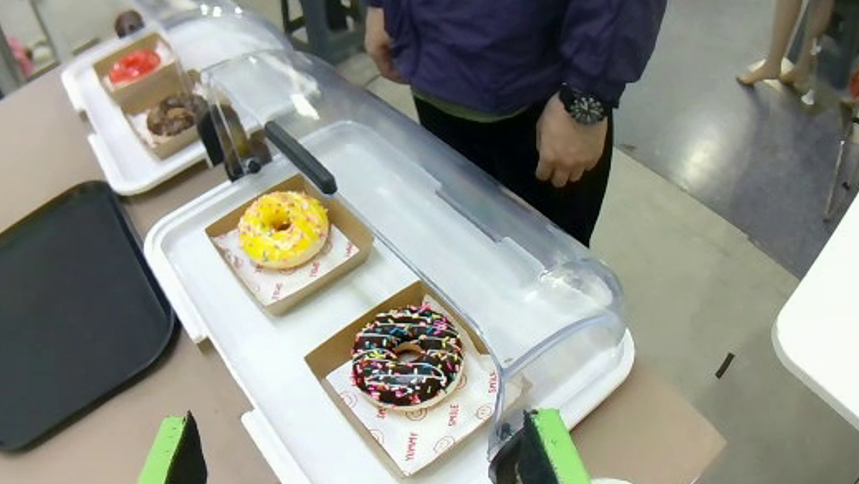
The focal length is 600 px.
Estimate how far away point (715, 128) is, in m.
1.977
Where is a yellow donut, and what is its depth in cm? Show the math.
Location: (283, 227)
Edge pixels: (239, 231), (328, 231)
Span in pixels = 328 - 239 = 89 px
Actual span ≈ 9.5 cm
Depth = focal length * actual span / span in pixels = 600 * 9.5 / 89 = 64.0 cm
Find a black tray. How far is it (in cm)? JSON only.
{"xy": [65, 315], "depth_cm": 60.5}
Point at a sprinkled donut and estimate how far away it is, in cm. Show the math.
Location: (407, 360)
Edge pixels: (353, 358), (462, 358)
Span in pixels = 462 - 353 = 109 px
Actual span ≈ 9.0 cm
Depth = focal length * actual span / span in pixels = 600 * 9.0 / 109 = 49.5 cm
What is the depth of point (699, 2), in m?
2.612
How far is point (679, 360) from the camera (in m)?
1.382
